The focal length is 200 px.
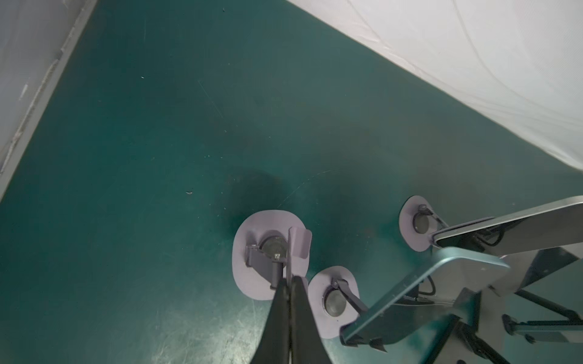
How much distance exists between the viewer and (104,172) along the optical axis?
0.217 metres

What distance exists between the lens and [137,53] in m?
0.243

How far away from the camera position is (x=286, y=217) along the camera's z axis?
8.58 inches

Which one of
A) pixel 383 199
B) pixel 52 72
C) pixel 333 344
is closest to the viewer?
pixel 52 72

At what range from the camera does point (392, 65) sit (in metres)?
0.383

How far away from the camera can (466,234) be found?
0.849 ft

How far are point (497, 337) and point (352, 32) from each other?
0.577 metres

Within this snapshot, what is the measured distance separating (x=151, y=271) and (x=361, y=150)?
32.0 centimetres

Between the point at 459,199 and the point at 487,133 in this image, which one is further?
the point at 487,133

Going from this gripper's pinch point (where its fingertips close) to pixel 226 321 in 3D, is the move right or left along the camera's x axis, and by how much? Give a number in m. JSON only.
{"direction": "left", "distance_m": 0.070}

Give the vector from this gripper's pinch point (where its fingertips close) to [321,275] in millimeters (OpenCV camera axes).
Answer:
(47, 78, 185)

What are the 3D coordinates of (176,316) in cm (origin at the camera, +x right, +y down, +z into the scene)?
(-12.1, 14.5, 22.1)

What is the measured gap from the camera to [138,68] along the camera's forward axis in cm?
24.1

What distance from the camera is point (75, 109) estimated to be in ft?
0.709

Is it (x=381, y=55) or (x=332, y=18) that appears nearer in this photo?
(x=332, y=18)

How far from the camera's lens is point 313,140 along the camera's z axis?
0.305m

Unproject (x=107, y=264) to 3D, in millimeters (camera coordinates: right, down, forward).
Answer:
(-185, 86, 207)

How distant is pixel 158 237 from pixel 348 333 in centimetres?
22.0

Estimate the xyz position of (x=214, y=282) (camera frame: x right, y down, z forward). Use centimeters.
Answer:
(-8.5, 11.8, 23.7)

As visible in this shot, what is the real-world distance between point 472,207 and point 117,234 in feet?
1.899

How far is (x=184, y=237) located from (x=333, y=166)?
219 millimetres

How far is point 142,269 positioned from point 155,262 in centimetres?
1.3

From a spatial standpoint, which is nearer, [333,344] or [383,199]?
[333,344]

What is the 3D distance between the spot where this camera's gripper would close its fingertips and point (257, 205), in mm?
176

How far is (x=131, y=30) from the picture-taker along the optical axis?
0.244 m

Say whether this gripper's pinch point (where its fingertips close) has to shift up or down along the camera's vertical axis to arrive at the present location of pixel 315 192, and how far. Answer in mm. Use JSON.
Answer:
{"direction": "up", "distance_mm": 27}

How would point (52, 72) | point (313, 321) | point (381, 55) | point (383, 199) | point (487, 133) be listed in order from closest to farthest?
point (313, 321)
point (52, 72)
point (383, 199)
point (381, 55)
point (487, 133)
